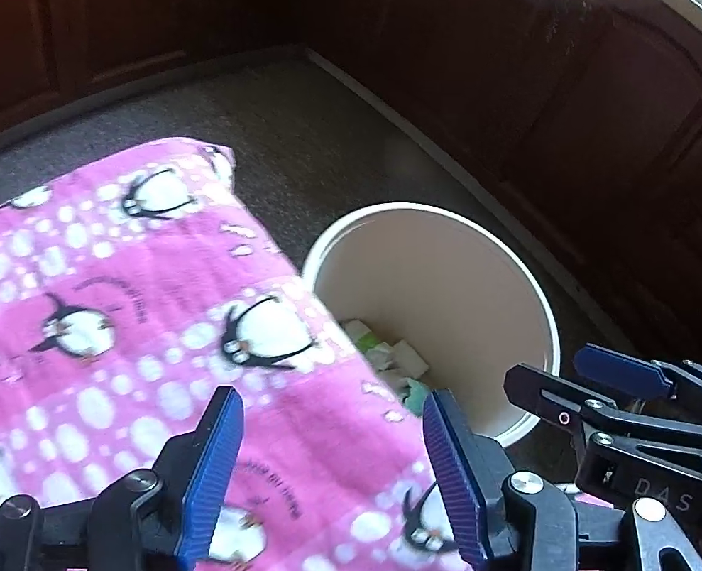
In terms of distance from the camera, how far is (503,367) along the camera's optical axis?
0.482 metres

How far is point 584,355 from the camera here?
217 mm

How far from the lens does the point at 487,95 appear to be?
99.6 cm

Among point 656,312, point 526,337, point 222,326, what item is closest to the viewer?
point 222,326

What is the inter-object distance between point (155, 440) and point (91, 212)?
169 mm

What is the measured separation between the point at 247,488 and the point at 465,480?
0.499 ft

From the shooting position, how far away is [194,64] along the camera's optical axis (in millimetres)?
1188

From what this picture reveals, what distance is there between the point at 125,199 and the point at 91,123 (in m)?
1.052

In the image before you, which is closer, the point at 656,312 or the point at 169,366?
the point at 169,366

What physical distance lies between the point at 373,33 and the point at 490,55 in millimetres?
404

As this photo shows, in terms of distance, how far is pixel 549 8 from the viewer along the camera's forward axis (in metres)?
0.743

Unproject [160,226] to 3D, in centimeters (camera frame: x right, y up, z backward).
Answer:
(-12.8, 4.0, -27.4)

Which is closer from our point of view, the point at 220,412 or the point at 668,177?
the point at 220,412

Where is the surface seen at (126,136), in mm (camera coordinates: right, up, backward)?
(-617, 420, -1053)

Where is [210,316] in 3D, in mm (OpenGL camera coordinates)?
(-82, -18, -247)

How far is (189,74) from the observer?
1205 mm

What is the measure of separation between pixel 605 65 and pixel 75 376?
3.279 feet

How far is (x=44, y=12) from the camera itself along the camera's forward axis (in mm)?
710

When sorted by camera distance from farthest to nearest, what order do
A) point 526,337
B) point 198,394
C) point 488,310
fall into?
point 488,310, point 526,337, point 198,394

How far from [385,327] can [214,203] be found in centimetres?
37.3

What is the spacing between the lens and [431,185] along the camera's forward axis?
119.4 cm

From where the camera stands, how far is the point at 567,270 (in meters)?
1.051

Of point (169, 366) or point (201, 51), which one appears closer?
point (169, 366)
